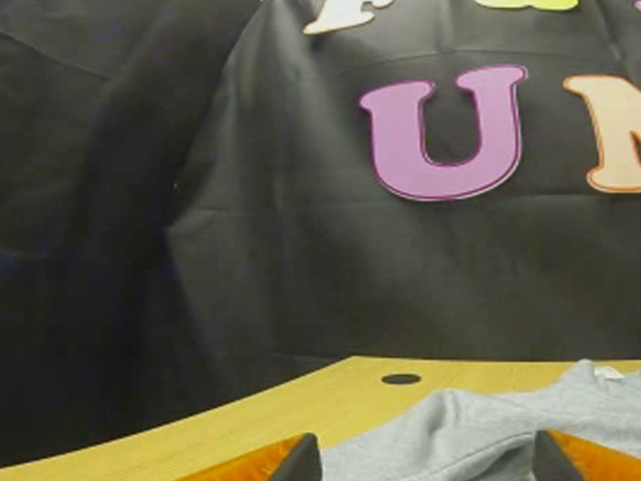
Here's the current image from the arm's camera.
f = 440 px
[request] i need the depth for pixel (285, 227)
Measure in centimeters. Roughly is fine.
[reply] Pixel (285, 227) sits about 89 cm away.
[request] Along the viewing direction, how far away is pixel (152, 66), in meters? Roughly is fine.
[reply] Depth: 0.88 m.
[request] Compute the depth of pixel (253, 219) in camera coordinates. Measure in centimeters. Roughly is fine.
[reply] It's about 92 cm away.
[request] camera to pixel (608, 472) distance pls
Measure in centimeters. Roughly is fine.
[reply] The camera is 8 cm from pixel (608, 472).
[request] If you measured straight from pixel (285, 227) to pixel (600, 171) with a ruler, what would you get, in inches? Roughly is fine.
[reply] Roughly 24 in in a straight line.
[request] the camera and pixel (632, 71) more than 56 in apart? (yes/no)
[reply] no
